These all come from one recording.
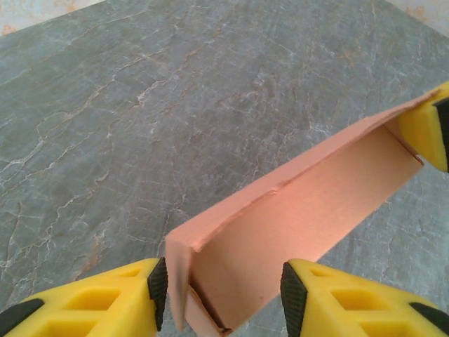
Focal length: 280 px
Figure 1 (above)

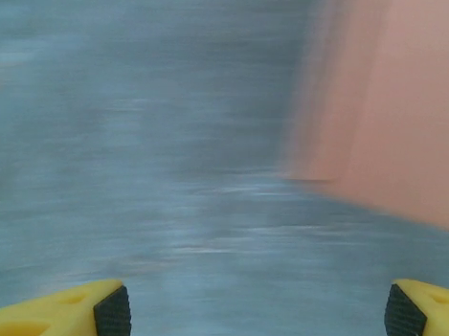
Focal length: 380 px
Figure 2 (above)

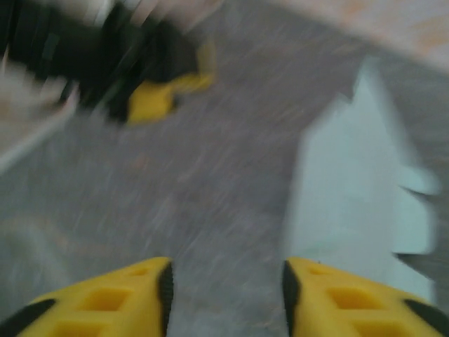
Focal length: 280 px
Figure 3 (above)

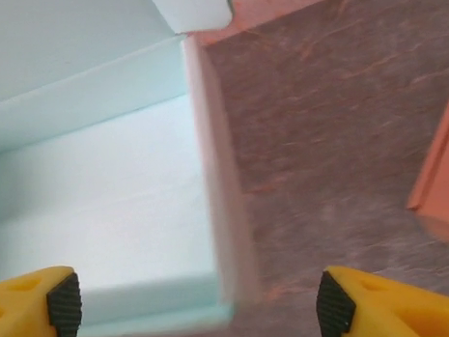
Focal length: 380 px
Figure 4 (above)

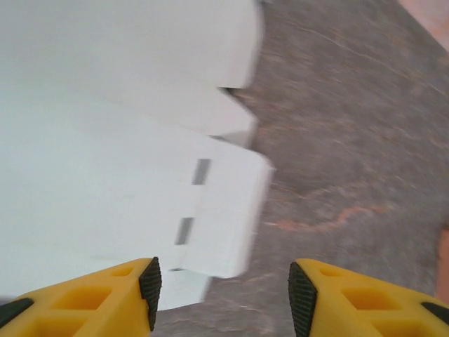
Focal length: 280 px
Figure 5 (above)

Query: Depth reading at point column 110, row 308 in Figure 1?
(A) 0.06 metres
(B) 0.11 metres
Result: A
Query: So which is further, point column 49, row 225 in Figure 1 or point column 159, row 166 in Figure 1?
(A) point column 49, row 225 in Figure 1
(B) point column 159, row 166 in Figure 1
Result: B
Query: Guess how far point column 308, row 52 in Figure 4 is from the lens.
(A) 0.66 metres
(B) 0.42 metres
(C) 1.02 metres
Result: B
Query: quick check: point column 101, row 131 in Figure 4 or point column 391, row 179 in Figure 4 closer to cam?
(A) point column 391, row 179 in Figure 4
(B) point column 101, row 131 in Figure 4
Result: B
